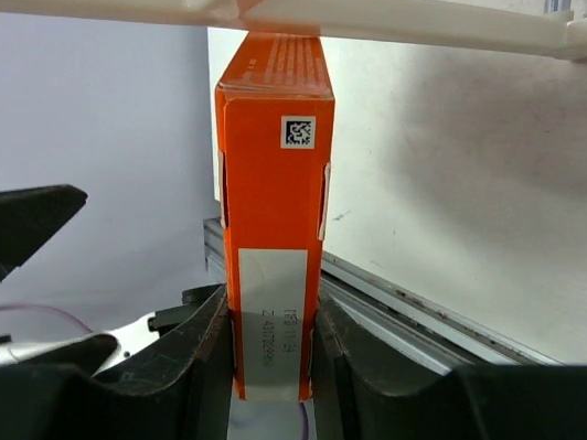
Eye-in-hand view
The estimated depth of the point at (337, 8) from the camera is 13.2 centimeters.
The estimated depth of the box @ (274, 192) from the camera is 9.8 centimeters.
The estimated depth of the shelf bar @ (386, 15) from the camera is 14.0 centimeters.
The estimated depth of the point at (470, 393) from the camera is 3.3 centimeters.
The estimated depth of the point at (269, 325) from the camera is 11.9 centimeters.
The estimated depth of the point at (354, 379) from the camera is 7.0 centimeters.
